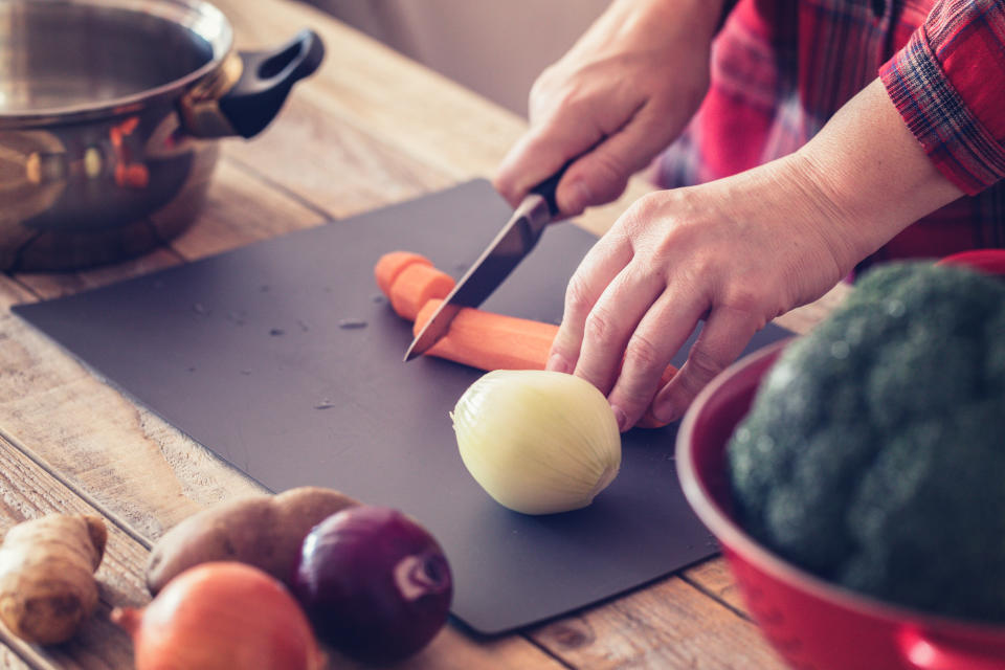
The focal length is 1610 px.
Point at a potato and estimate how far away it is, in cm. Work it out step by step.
Position in the image: (245, 533)
Edges: (147, 564), (356, 501)
Span in the image = √((356 - 147)² + (564 - 501)²) = 218 px
Real span ≈ 9.0 cm
Distance from the camera = focal length × real span / span in the image = 1610 × 9.0 / 218 = 66.5 cm
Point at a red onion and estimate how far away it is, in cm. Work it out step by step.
Position in the image: (374, 583)
Edges: (315, 527), (430, 638)
Span in the image = √((430 - 315)² + (638 - 527)²) = 160 px
Real span ≈ 6.3 cm
Distance from the camera = focal length × real span / span in the image = 1610 × 6.3 / 160 = 63.4 cm
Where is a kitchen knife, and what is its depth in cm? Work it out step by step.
Position in the image: (495, 261)
Edges: (409, 359), (577, 156)
Span in the image = √((577 - 409)² + (359 - 156)²) = 264 px
Real span ≈ 14.9 cm
Distance from the camera = focal length × real span / span in the image = 1610 × 14.9 / 264 = 90.9 cm
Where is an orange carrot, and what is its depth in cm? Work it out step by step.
Position in the image: (472, 325)
Edges: (374, 272), (665, 423)
Span in the image = √((665 - 374)² + (423 - 272)²) = 328 px
Real span ≈ 17.8 cm
Distance from the camera = focal length × real span / span in the image = 1610 × 17.8 / 328 = 87.4 cm
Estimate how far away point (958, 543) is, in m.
0.542
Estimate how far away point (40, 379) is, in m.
0.857
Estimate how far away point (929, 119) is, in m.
0.785
